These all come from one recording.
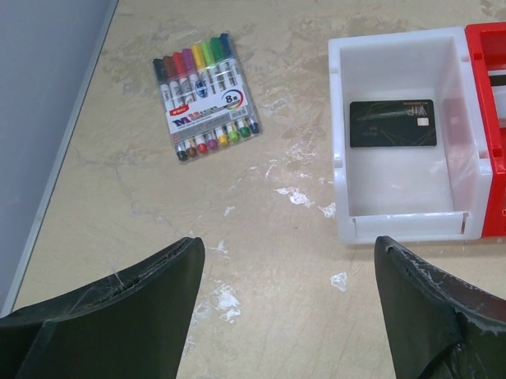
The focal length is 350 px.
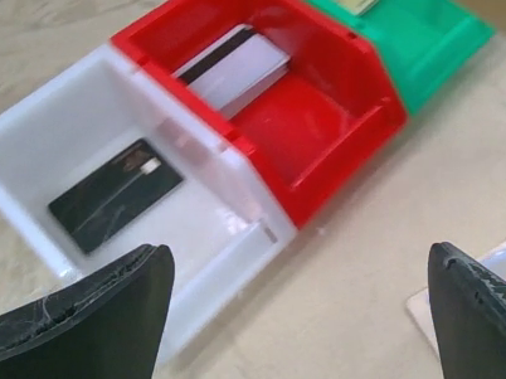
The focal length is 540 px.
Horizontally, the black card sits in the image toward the left.
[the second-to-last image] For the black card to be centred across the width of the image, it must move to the left.
